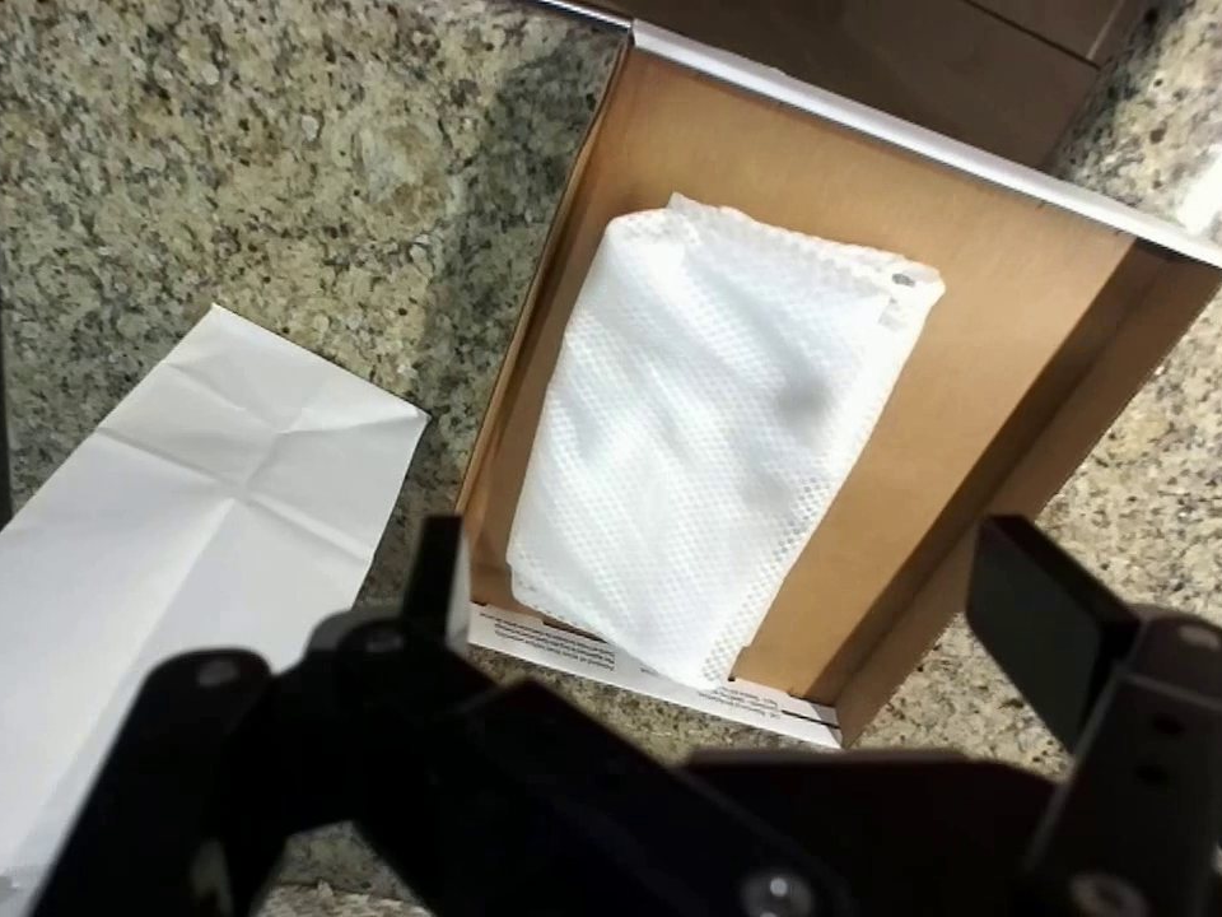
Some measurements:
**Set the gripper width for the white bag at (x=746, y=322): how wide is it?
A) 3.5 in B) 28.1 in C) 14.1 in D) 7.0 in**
D

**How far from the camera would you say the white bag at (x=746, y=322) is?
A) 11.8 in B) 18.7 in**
B

